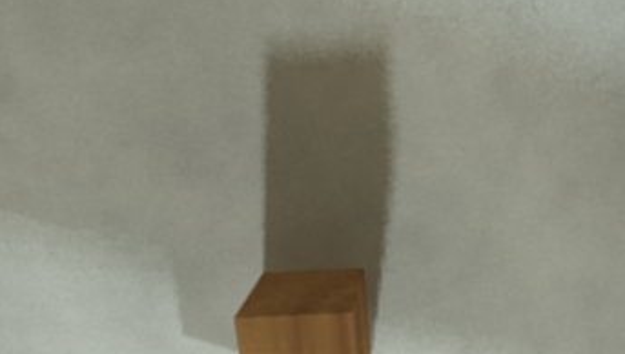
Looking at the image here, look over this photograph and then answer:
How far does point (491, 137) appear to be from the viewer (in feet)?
0.547

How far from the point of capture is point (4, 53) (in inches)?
7.29

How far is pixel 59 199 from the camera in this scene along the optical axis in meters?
0.193

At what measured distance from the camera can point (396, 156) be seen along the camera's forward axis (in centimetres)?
17.3

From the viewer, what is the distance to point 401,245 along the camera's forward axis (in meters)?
0.178
